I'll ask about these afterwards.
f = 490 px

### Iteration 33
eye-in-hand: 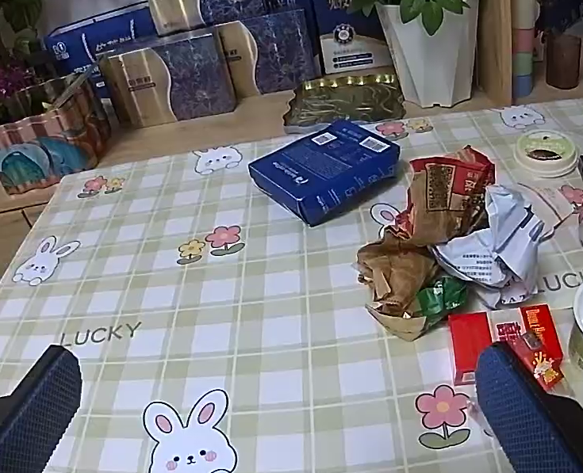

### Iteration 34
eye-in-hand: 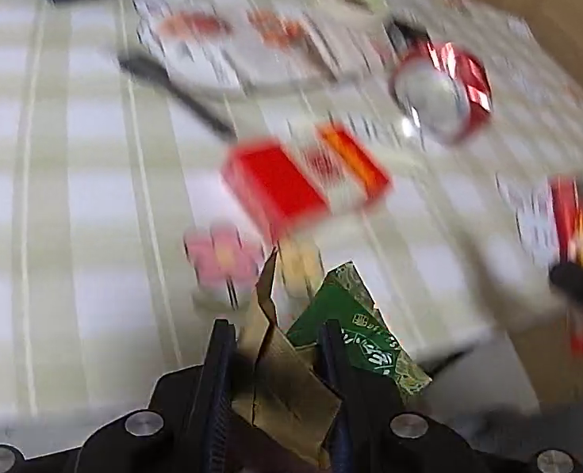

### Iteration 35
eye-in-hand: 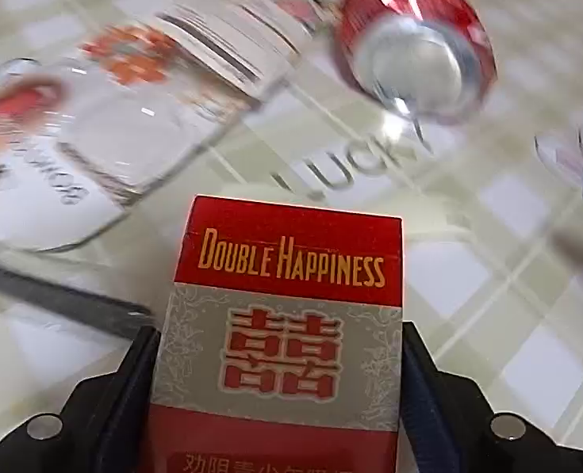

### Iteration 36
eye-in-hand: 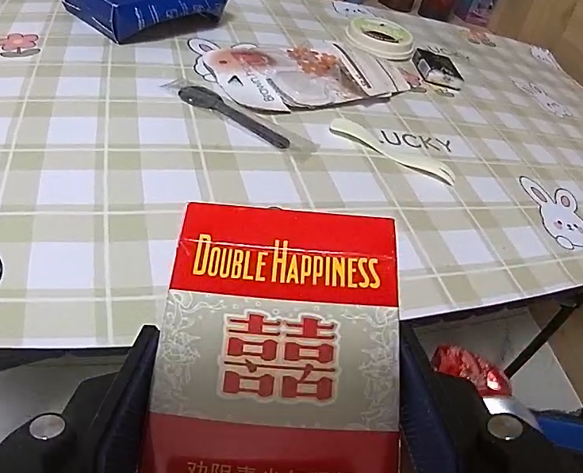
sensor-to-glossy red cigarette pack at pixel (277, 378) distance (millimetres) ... 104
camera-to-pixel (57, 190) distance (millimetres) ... 272
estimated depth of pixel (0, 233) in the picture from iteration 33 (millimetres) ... 870
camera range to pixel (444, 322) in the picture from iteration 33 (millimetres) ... 413
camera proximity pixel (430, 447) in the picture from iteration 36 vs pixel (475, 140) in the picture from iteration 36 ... pixel (430, 447) in the picture from iteration 36
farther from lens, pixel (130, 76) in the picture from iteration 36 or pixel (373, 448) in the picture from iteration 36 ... pixel (130, 76) in the picture from iteration 36
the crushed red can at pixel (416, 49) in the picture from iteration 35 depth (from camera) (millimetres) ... 216
